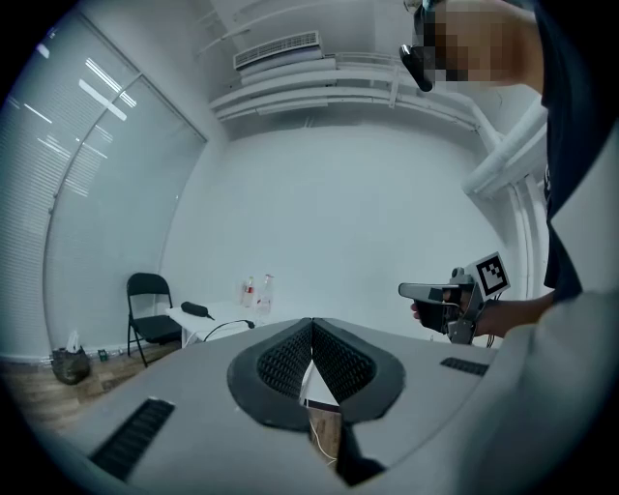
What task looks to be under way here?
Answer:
Someone seems to be handling or demonstrating with hand-held grippers, but the exact task isn't clear.
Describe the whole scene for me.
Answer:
It's a white room with exposed pipes and an air-conditioning unit up high, and a glass partition with blinds on the left. A black folding chair stands by a white table holding clear bottles and a black object. On the right, a person in dark clothing with a blurred-out face holds a device with a black-and-white marker, and black gripper fingers fill the lower middle.
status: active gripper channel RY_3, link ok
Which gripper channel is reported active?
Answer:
The active gripper channel is RY_3.
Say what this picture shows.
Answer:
A fisheye view from a gripper with black textured fingers, looking across a white-walled room where a person on the right holds another gripper-like device with a square marker on it.
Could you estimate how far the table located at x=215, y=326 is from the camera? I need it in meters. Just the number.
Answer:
0.61
